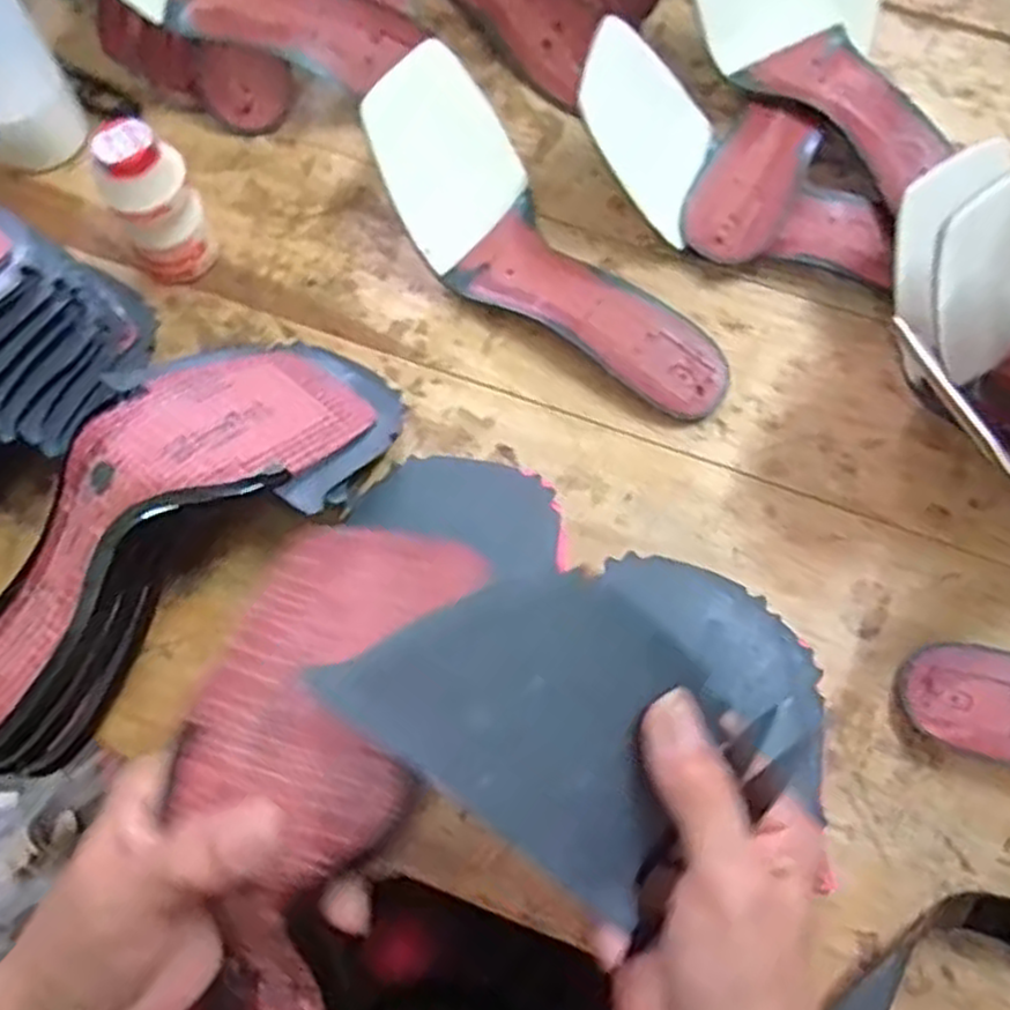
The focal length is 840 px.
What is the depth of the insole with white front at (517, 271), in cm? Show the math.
Edges: (383, 72), (699, 420)
Physical size ≈ 25.7 cm
Size in pixels = √((699 - 383)² + (420 - 72)²) = 470 px
Depth = focal length × physical size / size in pixels = 840 × 25.7 / 470 = 45.9 cm
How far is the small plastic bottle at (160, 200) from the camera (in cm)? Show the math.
Edges: (113, 120), (194, 281)
Physical size ≈ 9.5 cm
Size in pixels = √((194 - 113)² + (281 - 120)²) = 180 px
Depth = focal length × physical size / size in pixels = 840 × 9.5 / 180 = 44.3 cm
